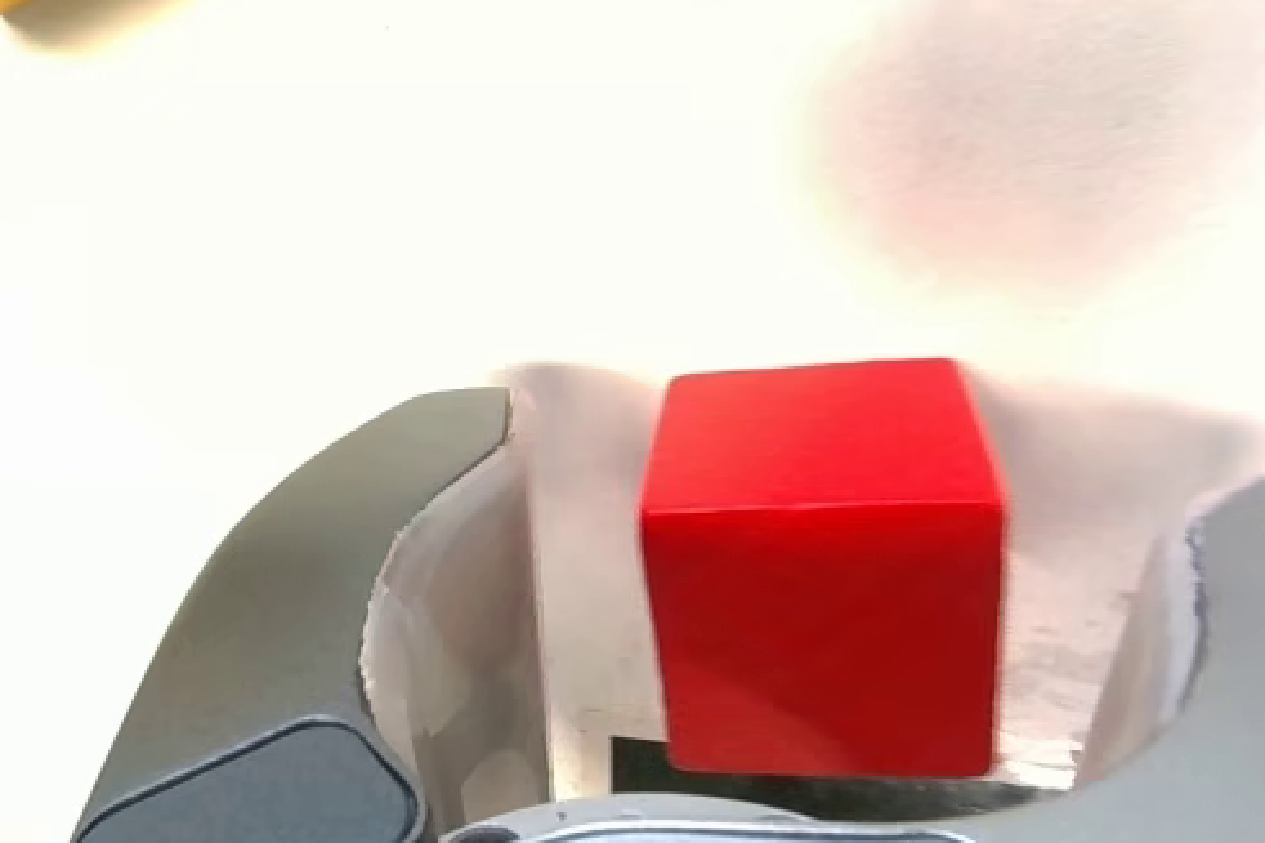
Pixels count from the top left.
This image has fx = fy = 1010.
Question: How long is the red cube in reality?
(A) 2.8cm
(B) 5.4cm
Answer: (B)

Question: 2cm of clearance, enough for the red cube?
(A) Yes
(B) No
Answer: (B)

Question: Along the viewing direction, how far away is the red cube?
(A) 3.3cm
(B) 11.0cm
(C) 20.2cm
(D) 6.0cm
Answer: (B)

